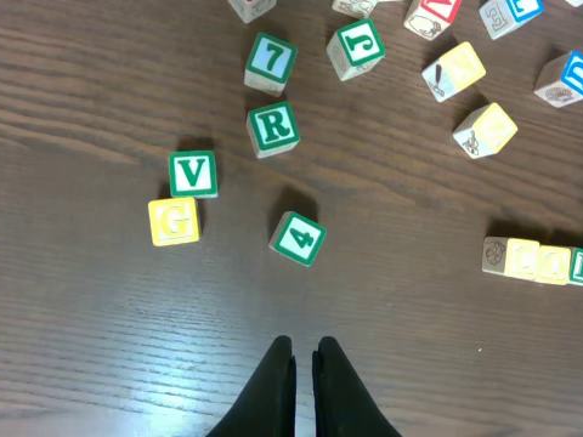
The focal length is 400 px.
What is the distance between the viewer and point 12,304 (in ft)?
0.910

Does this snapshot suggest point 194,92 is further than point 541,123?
No

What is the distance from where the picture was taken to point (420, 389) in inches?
12.81

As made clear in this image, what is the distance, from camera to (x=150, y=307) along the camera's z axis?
29.2 cm

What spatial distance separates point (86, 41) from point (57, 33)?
20 mm

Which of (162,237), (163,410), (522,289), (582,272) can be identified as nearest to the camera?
(162,237)

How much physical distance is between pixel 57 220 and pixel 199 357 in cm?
14.2

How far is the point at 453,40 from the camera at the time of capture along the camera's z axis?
33.3 cm

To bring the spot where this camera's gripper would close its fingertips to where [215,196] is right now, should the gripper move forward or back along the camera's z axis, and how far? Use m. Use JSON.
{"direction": "forward", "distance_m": 0.183}

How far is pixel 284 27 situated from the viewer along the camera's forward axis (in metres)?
0.310

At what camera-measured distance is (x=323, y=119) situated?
31.4 cm

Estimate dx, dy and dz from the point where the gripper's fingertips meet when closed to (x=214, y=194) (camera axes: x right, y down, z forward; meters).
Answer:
(-0.054, -0.050, 0.176)

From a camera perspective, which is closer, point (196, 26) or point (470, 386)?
point (196, 26)

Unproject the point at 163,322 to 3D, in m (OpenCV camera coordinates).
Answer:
(-0.095, 0.077, 0.293)

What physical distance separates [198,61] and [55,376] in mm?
252

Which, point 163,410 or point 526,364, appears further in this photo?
point 526,364

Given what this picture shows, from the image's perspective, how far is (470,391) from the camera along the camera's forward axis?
33.2cm

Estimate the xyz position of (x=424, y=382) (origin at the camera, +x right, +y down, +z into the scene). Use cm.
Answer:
(11.1, 13.8, 32.6)

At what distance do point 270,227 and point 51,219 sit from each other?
0.156 m

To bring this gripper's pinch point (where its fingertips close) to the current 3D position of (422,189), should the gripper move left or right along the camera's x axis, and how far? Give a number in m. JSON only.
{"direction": "right", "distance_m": 0.107}

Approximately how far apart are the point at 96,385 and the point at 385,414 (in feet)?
0.735

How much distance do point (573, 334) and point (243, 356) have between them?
0.298 meters

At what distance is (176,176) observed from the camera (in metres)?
0.266

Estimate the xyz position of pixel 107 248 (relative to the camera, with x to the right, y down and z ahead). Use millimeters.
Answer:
(-133, 21, 288)

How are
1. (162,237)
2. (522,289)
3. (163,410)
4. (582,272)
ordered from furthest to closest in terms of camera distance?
(522,289), (582,272), (163,410), (162,237)

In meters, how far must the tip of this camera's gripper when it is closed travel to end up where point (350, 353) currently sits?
0.237

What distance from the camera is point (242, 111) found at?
0.997 ft
